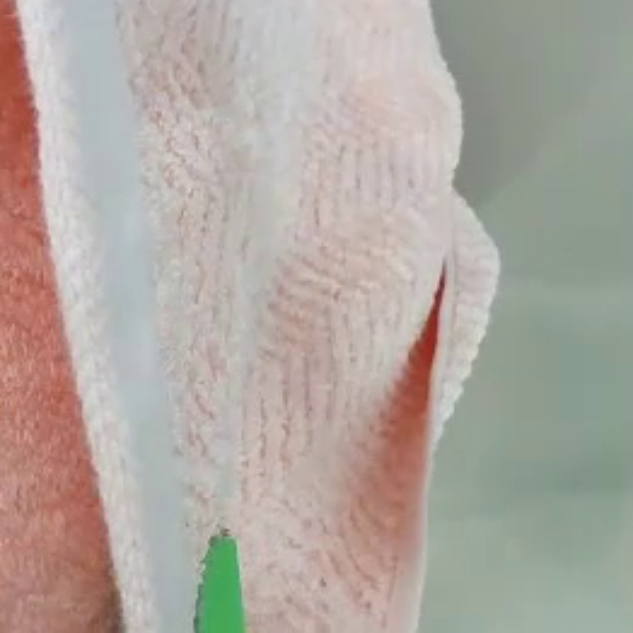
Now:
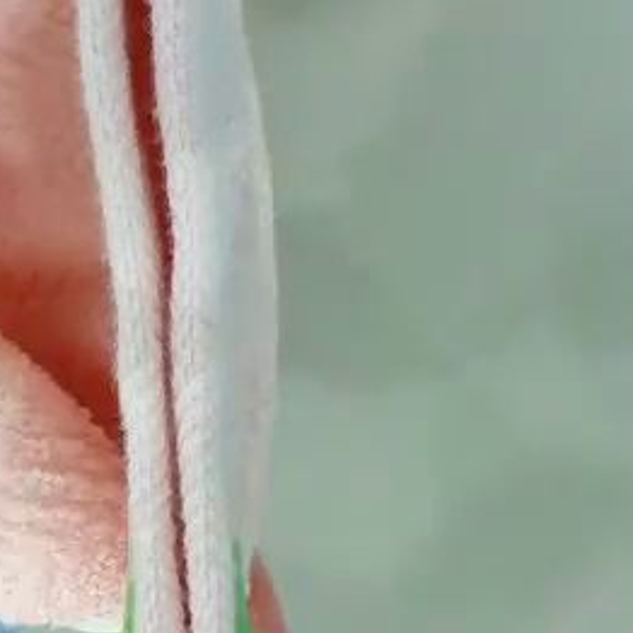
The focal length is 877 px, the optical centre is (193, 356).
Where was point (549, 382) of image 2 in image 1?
[504, 333]
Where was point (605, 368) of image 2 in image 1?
[562, 317]
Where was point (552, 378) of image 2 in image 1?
[506, 328]
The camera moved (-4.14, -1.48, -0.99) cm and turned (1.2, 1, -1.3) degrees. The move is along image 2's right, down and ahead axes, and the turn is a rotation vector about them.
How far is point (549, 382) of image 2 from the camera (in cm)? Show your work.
Same point in image 1: (504, 333)
Lens distortion: too large to triangulate
Depth ≈ 48.4 cm
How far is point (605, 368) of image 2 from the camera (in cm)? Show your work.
Same point in image 1: (562, 317)
Lens distortion: too large to triangulate
Depth ≈ 47.2 cm
